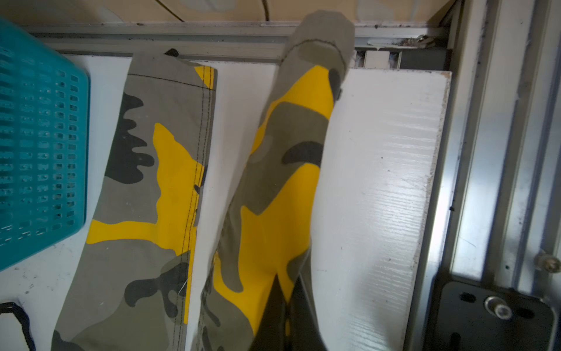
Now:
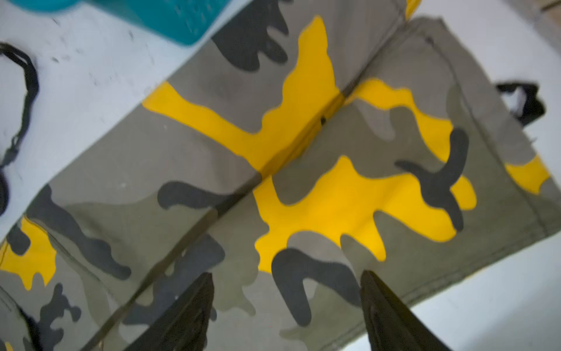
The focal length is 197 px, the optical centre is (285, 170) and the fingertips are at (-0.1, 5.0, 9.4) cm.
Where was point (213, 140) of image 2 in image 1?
[139, 240]
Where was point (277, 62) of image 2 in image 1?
[150, 165]
